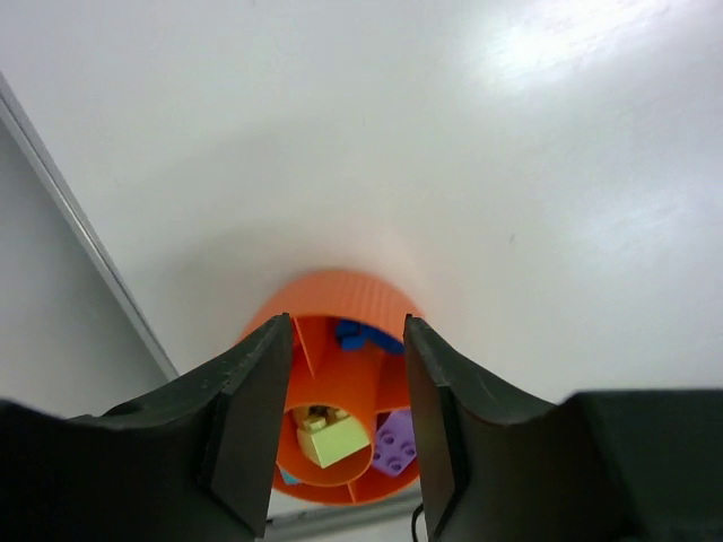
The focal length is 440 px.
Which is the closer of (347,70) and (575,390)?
(347,70)

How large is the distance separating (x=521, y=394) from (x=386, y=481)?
246 mm

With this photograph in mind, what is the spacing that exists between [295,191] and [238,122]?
61 millimetres

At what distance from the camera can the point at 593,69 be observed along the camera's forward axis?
277 mm

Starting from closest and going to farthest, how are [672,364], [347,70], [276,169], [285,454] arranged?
1. [285,454]
2. [347,70]
3. [276,169]
4. [672,364]

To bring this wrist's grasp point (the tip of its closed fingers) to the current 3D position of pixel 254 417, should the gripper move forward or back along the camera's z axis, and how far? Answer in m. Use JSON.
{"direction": "back", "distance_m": 0.045}

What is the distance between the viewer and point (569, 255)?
12.56 inches

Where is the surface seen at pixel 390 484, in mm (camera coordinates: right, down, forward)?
(16, 142, 294)

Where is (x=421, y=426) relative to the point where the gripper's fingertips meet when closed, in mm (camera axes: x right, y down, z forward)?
(21, 21, -37)

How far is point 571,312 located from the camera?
33.4 centimetres

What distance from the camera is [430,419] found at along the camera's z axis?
0.097 metres

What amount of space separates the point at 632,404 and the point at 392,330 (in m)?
0.223

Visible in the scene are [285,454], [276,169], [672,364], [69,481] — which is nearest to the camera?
[69,481]

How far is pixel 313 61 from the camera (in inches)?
11.40

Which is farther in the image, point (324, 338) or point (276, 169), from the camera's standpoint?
point (276, 169)

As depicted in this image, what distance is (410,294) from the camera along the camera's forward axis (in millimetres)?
340

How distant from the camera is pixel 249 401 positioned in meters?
0.099

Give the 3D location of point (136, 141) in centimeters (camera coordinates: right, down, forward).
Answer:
(-16.6, -9.4, 31.8)

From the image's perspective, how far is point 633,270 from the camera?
31.9cm

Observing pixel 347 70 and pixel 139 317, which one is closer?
pixel 347 70

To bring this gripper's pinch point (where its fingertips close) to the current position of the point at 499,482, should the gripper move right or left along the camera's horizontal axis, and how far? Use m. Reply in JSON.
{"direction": "right", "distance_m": 0.023}

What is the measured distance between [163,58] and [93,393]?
290mm

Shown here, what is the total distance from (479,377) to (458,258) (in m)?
0.243

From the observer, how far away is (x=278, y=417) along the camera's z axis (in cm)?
13.0

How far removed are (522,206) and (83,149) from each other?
0.322m

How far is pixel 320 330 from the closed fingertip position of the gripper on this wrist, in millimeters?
144

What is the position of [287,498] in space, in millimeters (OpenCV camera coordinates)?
(-77, 222, 431)
